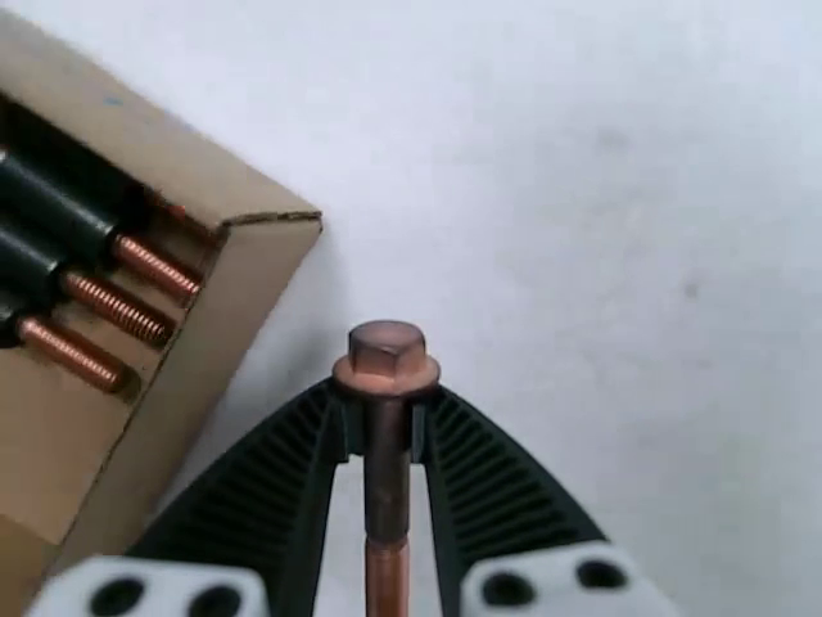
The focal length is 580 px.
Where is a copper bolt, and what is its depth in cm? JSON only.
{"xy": [107, 298], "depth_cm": 18.0}
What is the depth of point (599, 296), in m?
0.170
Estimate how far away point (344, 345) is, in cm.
18.3
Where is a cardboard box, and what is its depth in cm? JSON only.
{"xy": [90, 456], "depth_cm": 21.1}
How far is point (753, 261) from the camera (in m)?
0.162
